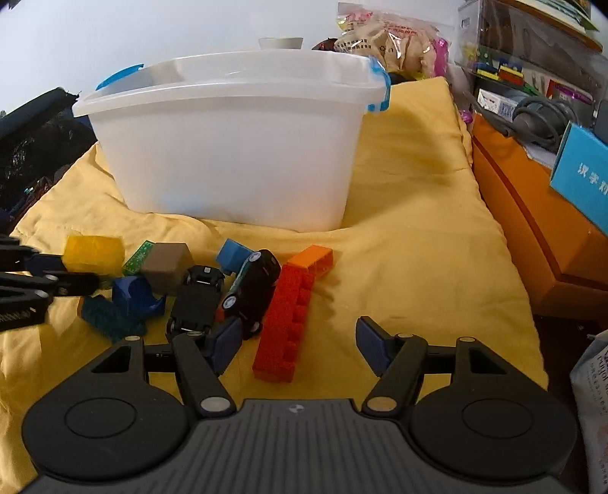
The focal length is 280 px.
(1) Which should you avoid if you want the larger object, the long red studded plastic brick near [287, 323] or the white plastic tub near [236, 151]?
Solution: The long red studded plastic brick.
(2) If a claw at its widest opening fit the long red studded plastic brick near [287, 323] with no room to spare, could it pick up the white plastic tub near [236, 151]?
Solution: No.
